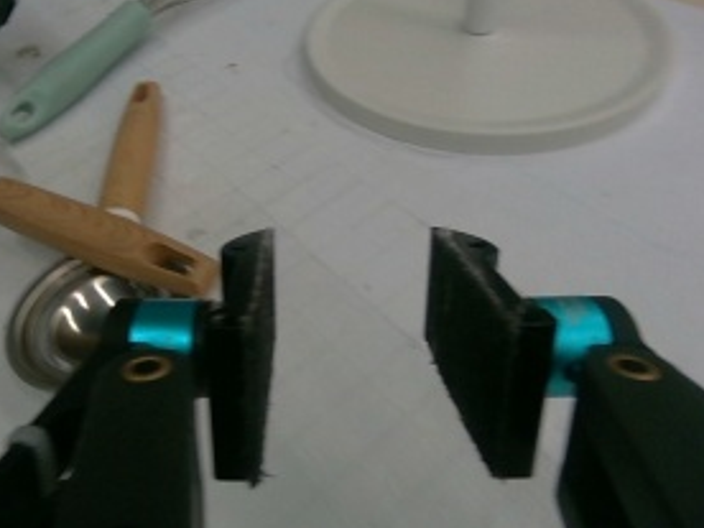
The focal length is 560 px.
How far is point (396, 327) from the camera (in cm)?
21.3
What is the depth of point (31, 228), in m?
0.23
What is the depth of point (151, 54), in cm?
37.1
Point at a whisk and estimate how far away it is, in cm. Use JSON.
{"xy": [54, 93], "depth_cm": 32.8}
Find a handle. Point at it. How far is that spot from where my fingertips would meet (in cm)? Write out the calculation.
Where the fingertips would meet: pixel (340, 286), depth ≈ 11.2 cm
Handle: pixel (80, 67), depth ≈ 34.0 cm
Ahead = object depth - fingertip depth = 34.0 - 11.2 = 22.8 cm
Right of the fingertips ≈ -14.2 cm
Down from the fingertips ≈ -12.1 cm
Distance = √(ahead² + right² + down²) = √(22.8² + (-14.2)² + (-12.1)²) = 29.5 cm
